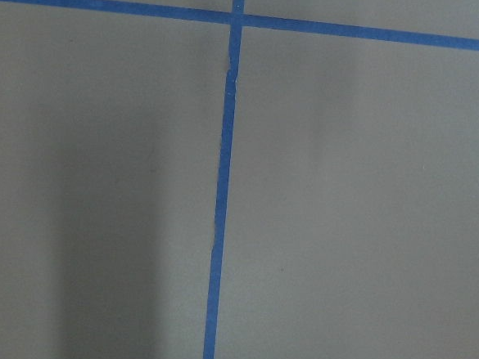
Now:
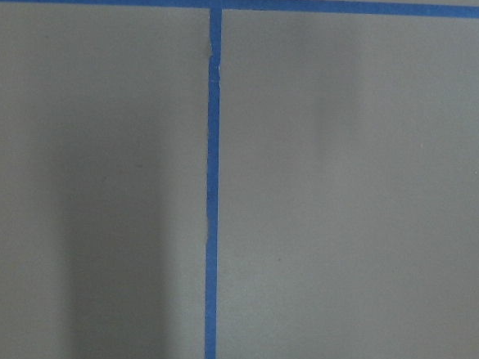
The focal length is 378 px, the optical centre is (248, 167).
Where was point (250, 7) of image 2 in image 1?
[269, 26]
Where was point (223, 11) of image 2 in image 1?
[244, 27]
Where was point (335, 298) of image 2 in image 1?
[333, 309]
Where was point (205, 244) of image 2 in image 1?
[211, 250]
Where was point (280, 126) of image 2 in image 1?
[290, 141]
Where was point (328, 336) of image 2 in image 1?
[324, 346]
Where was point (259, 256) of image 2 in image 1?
[262, 265]
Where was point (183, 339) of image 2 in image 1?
[183, 342]
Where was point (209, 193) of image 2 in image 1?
[218, 201]
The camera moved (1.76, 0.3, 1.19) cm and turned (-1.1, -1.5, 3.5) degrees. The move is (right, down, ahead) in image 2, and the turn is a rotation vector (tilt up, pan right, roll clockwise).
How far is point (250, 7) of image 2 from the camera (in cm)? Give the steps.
In image 1: (269, 26)
Lens distortion: small
Without the rotation = (269, 26) rotated by (1.1, 1.5, -3.5) degrees = (270, 16)
Disparity in x = 270 - 250 = 20 px
Pixels from centre = 270 - 248 = 22 px
Depth = (focal length · move right - pixels from centre · move ahead) / disparity = (378 · 1.76 - 22 · 1.19) / 20 = (665.28 - 26.18) / 20 = 639.1 / 20 = 32.0 cm
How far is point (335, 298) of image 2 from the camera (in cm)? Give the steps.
In image 1: (333, 309)
Lens distortion: small
Without the rotation = (333, 309) rotated by (1.1, 1.5, -3.5) degrees = (351, 296)
Disparity in x = 351 - 335 = 16 px
Pixels from centre = 351 - 248 = 103 px
Depth = (focal length · move right - pixels from centre · move ahead) / disparity = (378 · 1.76 - 103 · 1.19) / 16 = (665.28 - 122.57) / 16 = 542.71 / 16 = 33.9 cm
